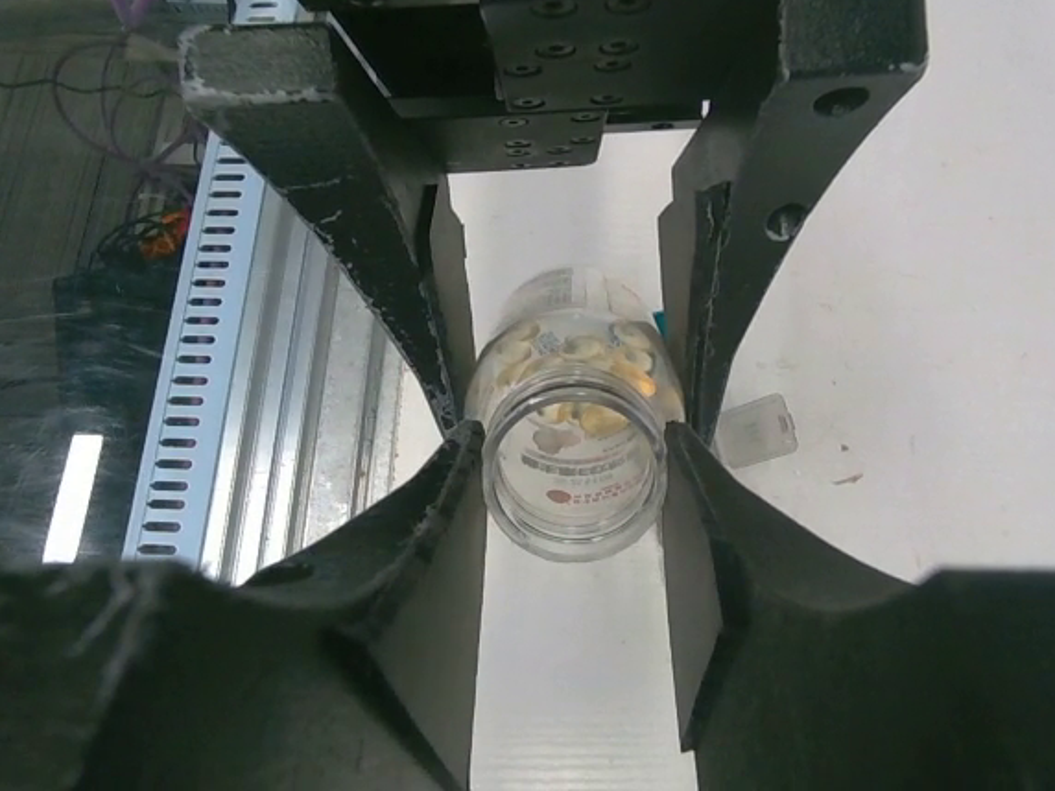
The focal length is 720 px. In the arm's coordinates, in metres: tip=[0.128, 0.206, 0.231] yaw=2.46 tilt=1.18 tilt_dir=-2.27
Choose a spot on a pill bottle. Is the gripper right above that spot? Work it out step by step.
Pill bottle: pixel (572, 393)
Where the gripper would land: (578, 438)
Offset right in the image: about -0.002 m
Offset up in the image: about 0.005 m
Image right, in the arm's axes = (cos(yaw), sin(yaw)) = (cos(2.46), sin(2.46)) = (-0.777, 0.630)
Image up, in the arm's axes = (-sin(yaw), cos(yaw)) = (-0.630, -0.777)
Move = offset right * image right + offset up * image up = -0.002 * (-0.777, 0.630) + 0.005 * (-0.630, -0.777) = (-0.002, -0.005) m
New position = tip + move = (0.128, 0.206) + (-0.002, -0.005) = (0.126, 0.201) m
Distance to move = sqrt((-0.002)^2 + (-0.005)^2) = 0.005 m
Lined up (within 0.02 m)? 0.005 < 0.02, so yes
